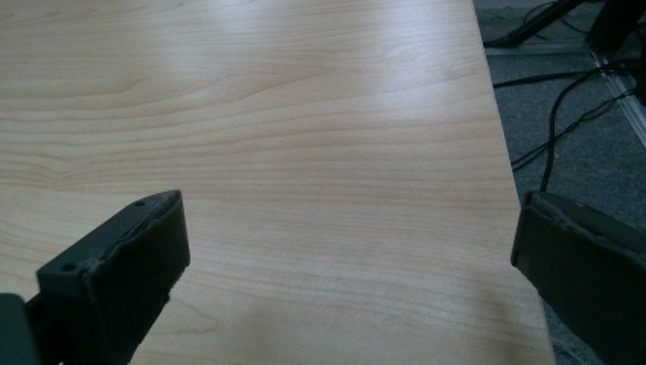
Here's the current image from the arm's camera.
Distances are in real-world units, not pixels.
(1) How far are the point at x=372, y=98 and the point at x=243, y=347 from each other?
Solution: That's roughly 125 mm.
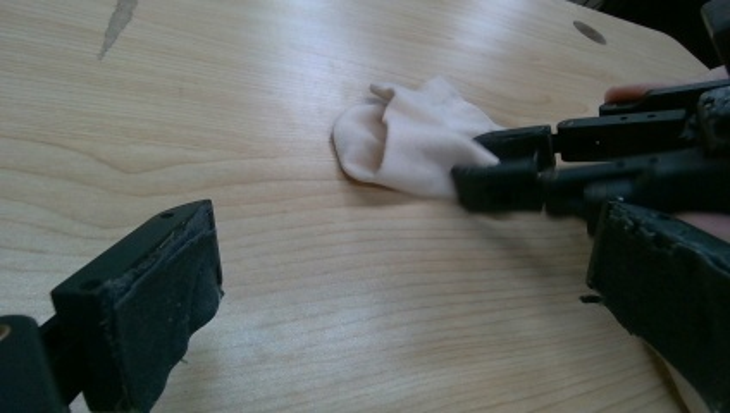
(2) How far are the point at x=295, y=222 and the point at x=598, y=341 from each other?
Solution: That's roughly 149 mm.
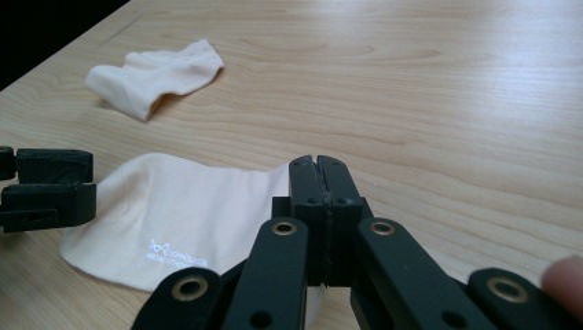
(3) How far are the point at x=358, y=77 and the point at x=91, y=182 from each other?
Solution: That's roughly 202 mm.
